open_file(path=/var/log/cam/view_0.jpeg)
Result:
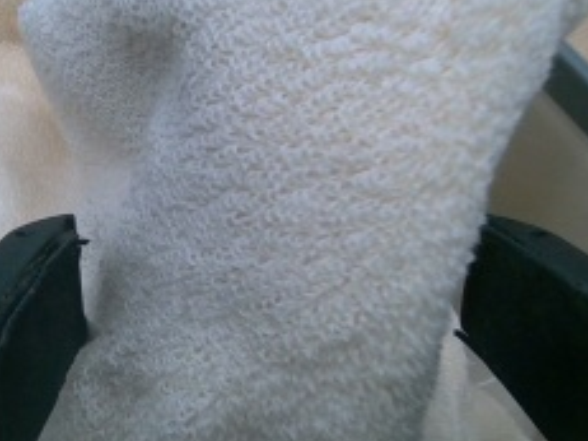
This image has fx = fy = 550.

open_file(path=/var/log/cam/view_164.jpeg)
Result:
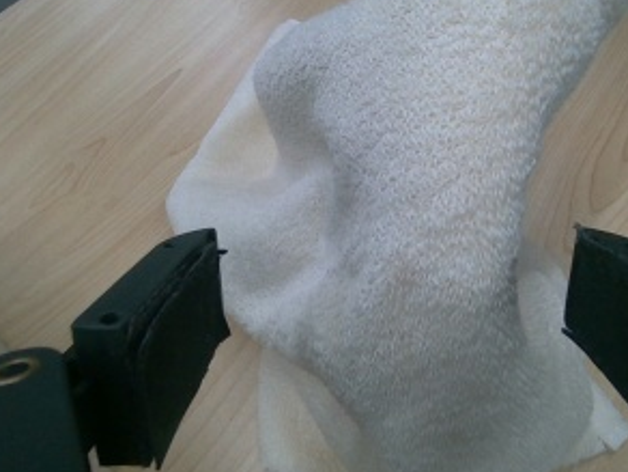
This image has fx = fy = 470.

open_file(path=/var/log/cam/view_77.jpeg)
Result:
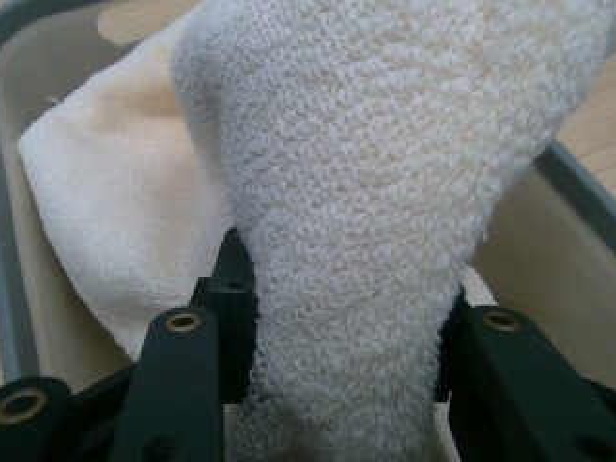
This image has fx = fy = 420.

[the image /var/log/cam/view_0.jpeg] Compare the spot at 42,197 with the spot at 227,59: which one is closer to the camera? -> The nearer one is the spot at 227,59.
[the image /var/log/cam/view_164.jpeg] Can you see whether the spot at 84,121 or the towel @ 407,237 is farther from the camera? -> The spot at 84,121, it's more distant.
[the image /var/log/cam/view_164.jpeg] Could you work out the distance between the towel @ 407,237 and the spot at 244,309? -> approx 0.124 m
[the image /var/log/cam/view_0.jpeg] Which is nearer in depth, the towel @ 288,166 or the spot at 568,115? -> The towel @ 288,166 is nearer.
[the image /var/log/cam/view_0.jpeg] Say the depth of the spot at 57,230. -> I'd say 0.083 m.
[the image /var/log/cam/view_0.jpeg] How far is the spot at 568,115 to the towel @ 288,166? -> The distance is about 0.109 m.
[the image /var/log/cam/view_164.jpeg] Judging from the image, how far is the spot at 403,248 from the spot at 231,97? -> They're about 0.237 m apart.
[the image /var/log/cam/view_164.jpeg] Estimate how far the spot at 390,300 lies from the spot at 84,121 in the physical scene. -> Somewhere around 0.296 m.
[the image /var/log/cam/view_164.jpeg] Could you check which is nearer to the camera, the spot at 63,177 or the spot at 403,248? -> It's the spot at 403,248.
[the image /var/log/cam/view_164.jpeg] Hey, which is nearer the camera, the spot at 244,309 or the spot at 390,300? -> The nearer one is the spot at 390,300.
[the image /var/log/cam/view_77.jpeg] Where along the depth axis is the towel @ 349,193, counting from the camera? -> Roughly 0.071 m from the viewpoint.
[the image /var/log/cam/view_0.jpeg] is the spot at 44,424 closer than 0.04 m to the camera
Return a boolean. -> False
